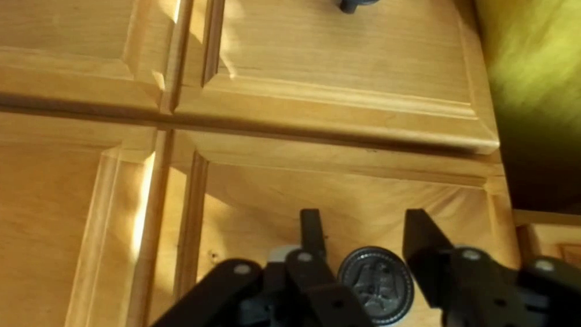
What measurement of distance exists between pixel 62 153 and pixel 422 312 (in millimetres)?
169

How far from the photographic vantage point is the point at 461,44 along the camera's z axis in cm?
25.1

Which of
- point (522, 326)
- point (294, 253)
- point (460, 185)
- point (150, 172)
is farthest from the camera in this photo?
point (460, 185)

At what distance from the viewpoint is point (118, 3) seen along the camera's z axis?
0.22 metres

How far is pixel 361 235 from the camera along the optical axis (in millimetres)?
189

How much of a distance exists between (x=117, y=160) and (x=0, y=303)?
70 millimetres

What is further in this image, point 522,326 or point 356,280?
point 356,280

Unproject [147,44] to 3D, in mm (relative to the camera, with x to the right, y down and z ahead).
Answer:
(-72, -60, 215)

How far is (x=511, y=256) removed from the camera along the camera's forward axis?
0.20 m

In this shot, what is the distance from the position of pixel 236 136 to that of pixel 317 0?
9.6 cm

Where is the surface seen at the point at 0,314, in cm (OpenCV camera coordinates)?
(-10.6, 5.5, 15.2)

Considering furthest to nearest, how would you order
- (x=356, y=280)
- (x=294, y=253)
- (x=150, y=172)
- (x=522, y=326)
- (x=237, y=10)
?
1. (x=237, y=10)
2. (x=150, y=172)
3. (x=356, y=280)
4. (x=294, y=253)
5. (x=522, y=326)

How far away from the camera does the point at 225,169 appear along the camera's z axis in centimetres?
19.3

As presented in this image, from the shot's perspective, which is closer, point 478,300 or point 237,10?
point 478,300

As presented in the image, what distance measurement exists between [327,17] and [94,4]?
12.1 cm

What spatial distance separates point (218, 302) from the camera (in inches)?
4.02

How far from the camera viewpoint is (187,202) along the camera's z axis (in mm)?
185

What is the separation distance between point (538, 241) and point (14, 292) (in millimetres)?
228

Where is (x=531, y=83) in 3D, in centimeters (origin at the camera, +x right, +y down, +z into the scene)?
(15.3, -5.1, 27.3)

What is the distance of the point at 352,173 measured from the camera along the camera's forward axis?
0.672 ft

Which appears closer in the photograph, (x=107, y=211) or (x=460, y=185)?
(x=107, y=211)

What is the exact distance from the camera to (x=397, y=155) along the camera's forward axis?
8.53 inches

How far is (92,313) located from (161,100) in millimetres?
102
